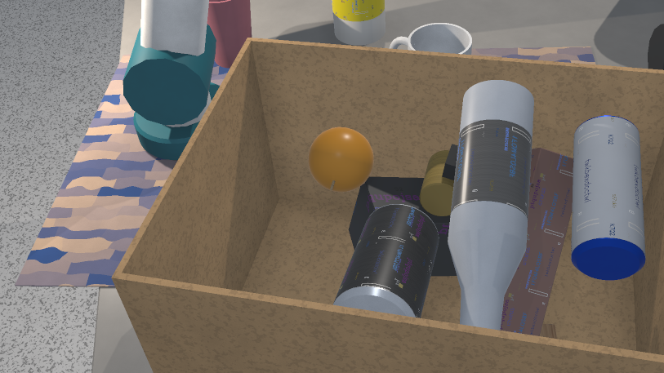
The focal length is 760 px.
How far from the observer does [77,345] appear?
1.510m

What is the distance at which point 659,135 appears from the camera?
0.690 metres

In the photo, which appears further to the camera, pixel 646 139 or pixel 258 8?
pixel 258 8

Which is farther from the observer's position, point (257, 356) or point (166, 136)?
point (166, 136)

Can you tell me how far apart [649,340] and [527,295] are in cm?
11.5

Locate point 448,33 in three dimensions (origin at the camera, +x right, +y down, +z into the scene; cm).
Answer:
(14.5, -19.0, 93.4)

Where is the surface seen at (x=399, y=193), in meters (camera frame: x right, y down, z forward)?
(0.063, 0.006, 0.701)

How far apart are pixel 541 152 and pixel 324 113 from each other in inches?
8.99

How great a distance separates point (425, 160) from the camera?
78.2cm

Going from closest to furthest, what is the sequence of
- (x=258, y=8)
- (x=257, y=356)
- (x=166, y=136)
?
(x=257, y=356), (x=166, y=136), (x=258, y=8)

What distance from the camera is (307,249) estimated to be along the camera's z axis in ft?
2.693

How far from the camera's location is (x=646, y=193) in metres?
0.742

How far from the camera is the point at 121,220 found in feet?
2.880

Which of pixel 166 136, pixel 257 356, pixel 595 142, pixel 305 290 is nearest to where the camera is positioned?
pixel 257 356

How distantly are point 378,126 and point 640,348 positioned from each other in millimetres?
322

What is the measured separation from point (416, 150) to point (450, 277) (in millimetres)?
136

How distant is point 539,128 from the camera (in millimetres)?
718

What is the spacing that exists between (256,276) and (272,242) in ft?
0.161

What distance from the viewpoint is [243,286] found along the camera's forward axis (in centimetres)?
79.1

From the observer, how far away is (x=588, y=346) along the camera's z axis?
1.508 ft

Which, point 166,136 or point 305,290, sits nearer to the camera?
point 305,290

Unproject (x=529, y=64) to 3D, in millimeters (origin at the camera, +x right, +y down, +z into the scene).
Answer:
(176, -108, 671)

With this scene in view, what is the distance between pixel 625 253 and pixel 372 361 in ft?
0.662
